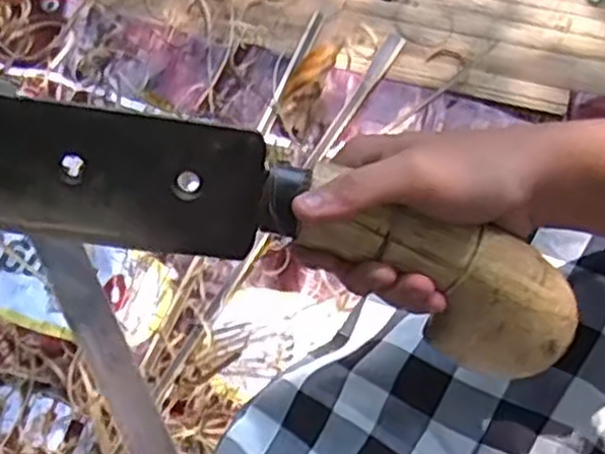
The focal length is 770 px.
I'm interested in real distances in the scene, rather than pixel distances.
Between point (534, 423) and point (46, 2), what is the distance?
63.4cm

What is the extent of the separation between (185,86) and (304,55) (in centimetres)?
12.2

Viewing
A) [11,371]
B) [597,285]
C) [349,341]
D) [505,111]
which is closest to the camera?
[597,285]

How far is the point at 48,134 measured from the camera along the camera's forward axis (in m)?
0.34

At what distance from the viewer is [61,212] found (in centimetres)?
35.8

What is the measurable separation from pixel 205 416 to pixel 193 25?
408 mm

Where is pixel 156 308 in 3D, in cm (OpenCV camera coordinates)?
(-12.2, 6.8, 63.8)

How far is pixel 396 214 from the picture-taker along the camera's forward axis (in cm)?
34.7

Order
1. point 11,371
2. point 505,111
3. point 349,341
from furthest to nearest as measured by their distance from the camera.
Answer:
point 505,111 → point 11,371 → point 349,341

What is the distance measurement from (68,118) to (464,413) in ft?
0.92

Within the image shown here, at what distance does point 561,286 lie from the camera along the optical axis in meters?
0.37

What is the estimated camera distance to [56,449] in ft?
1.95

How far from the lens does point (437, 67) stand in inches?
30.13

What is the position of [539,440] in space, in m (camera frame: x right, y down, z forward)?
(0.139, 0.125, 0.454)

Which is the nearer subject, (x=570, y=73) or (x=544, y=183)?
(x=544, y=183)

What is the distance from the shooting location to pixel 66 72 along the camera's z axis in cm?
75.1

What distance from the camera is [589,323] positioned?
0.44m

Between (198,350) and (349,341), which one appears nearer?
(349,341)

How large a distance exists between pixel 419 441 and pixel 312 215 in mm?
198

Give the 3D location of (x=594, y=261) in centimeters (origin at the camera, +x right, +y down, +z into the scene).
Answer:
(16.7, 2.0, 44.3)

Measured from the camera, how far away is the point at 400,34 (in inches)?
30.97

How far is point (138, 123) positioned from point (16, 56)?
0.50 m

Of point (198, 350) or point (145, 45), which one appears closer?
point (198, 350)
